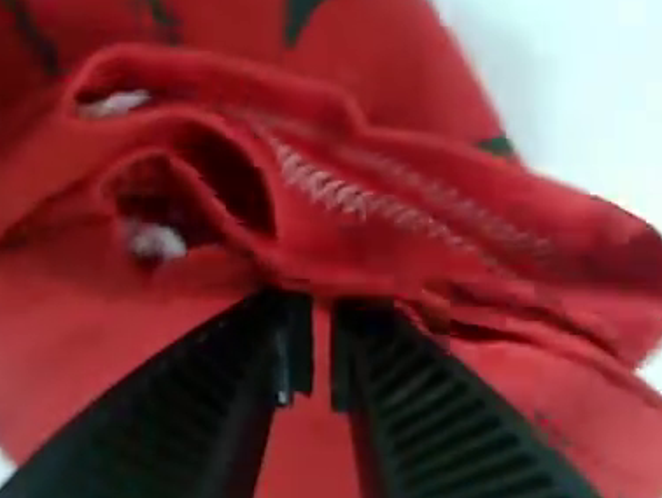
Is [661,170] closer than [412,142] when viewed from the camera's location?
No

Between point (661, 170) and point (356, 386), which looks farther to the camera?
point (661, 170)

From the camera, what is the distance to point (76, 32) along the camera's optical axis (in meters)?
0.129

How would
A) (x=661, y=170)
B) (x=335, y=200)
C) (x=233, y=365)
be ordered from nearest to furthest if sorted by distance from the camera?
(x=233, y=365) → (x=335, y=200) → (x=661, y=170)

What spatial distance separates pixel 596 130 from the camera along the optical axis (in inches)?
6.08

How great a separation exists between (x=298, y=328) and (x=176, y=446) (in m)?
0.035

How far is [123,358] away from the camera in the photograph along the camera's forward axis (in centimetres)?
13.5

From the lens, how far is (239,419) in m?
0.101

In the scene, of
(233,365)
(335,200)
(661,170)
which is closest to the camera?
(233,365)

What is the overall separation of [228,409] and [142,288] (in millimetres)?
39

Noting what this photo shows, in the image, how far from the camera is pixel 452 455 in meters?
0.093

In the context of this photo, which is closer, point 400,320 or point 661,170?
point 400,320

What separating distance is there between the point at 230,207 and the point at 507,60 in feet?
0.198

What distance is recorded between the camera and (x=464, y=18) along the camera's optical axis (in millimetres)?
145

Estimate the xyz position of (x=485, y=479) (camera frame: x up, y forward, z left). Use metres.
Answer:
(-0.025, 0.089, -0.017)

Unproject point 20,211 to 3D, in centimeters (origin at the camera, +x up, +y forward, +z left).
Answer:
(0.6, 12.8, 4.9)

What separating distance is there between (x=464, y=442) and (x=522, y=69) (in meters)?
0.082

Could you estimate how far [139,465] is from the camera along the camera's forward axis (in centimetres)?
9.1

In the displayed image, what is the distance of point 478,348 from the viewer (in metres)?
0.137

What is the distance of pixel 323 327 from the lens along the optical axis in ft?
0.436

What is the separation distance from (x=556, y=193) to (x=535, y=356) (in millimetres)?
29

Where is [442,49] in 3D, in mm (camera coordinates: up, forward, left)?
(34, 134, -19)

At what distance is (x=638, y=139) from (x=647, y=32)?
0.021 meters
